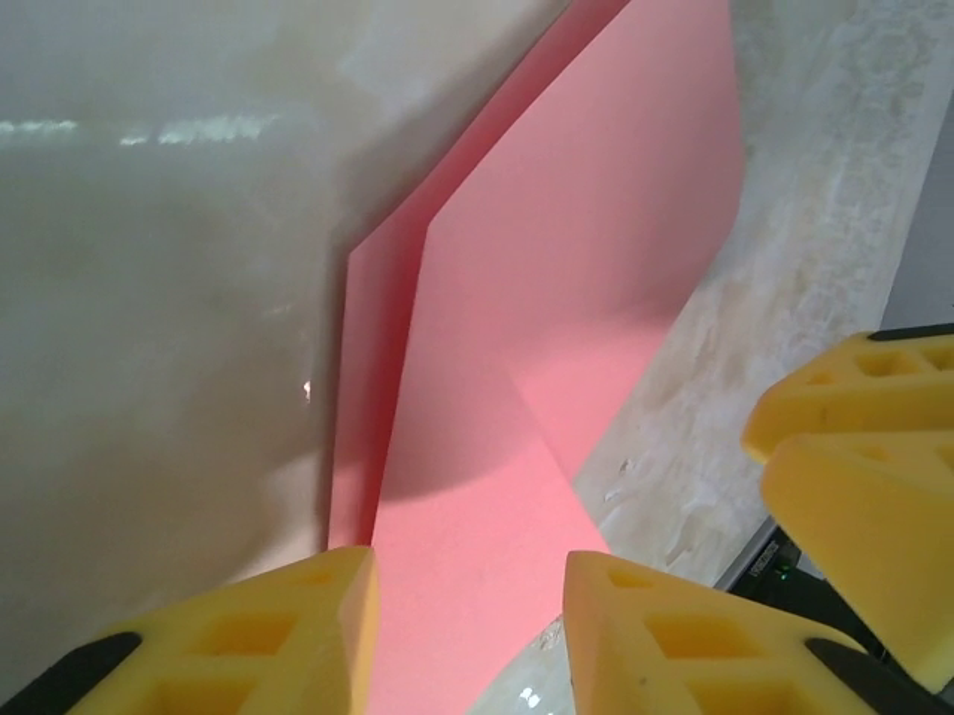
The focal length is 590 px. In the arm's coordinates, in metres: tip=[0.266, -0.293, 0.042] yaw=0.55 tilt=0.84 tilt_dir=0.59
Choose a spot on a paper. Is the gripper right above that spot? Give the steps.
Paper: pixel (568, 249)
Where the gripper would land: (372, 509)
Offset right in the image ≈ 0.058 m
Offset up in the image ≈ 0.039 m
Image right, in the arm's axes = (cos(yaw), sin(yaw)) = (cos(0.55), sin(0.55)) = (0.853, 0.523)
Image up, in the arm's axes = (-sin(yaw), cos(yaw)) = (-0.523, 0.853)
Move = offset right × image right + offset up × image up = 0.058 × (0.853, 0.523) + 0.039 × (-0.523, 0.853) = (0.029, 0.064) m
Target = tip + move = (0.266, -0.293) + (0.029, 0.064) = (0.295, -0.229) m
Distance to move = √(0.029² + 0.064²) = 0.070 m
Lined up (within 0.02 m)? 0.070 ≥ 0.02, so no
